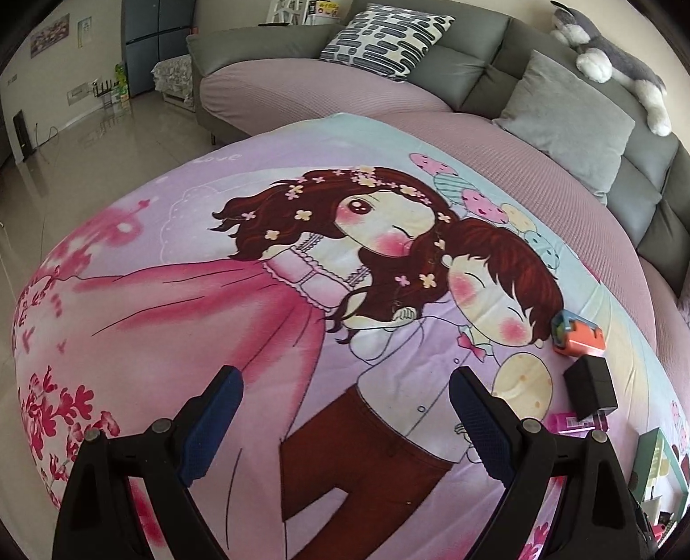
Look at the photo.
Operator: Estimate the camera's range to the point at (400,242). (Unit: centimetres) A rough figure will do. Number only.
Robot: 21
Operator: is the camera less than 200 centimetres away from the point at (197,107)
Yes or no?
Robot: yes
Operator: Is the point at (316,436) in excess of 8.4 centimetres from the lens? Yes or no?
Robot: yes
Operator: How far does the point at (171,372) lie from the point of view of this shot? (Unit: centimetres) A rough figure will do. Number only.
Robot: 13
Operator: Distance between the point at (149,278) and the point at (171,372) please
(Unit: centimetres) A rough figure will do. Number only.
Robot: 7
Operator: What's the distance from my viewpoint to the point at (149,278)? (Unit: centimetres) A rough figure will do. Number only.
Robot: 16
